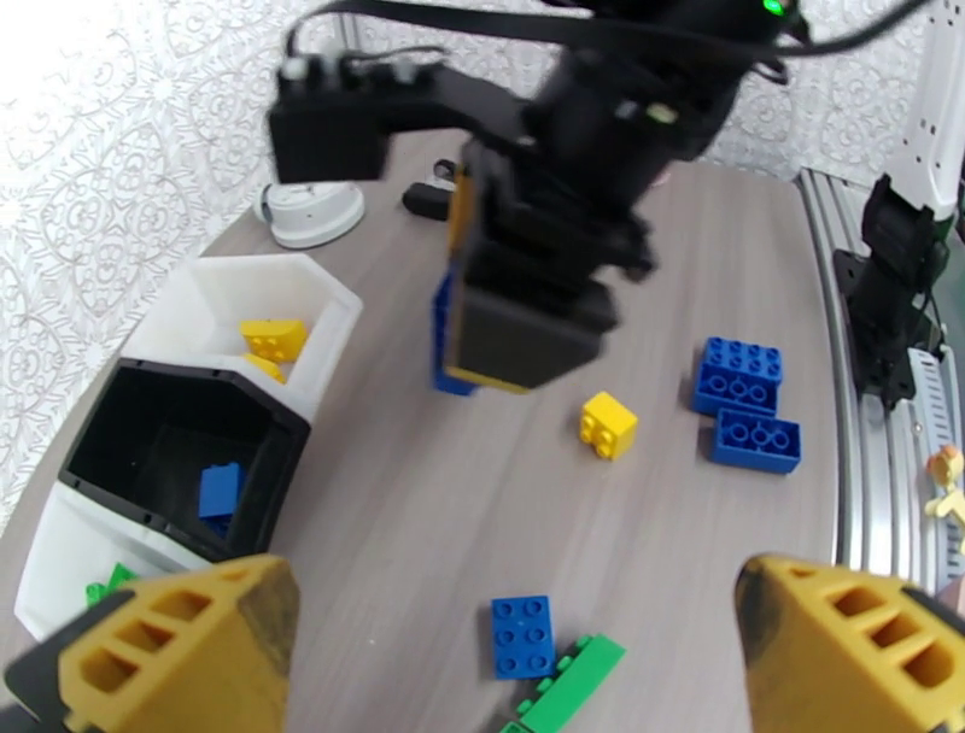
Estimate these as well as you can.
Operator: Someone ordered these by distance from the lens, farthest first: the long green brick located at 584,670, then the yellow brick located at 608,426. Is that wrong or correct?
Robot: Wrong.
Operator: From this camera angle, which side of the square blue brick located at 222,482 should you avoid searching to find the yellow brick located at 608,426: left or right?
Robot: Left.
Operator: Panning which way, left or right, would be sensible if you want the square blue brick located at 222,482 centred in the shot?
Robot: Left.
Operator: Gripper yanks the yellow brick located at 608,426 sideways, camera view: which way does it go, right or left?
Robot: Left.
Operator: If both were identical tools, which would look smaller to this wrist camera, the yellow brick located at 608,426 or the long green brick located at 584,670?
Robot: The yellow brick.
Operator: With y growing downward, would a filter keeping objects whose y is smaller than the y of the yellow brick located at 608,426 keep the long green brick located at 584,670?
Robot: No.
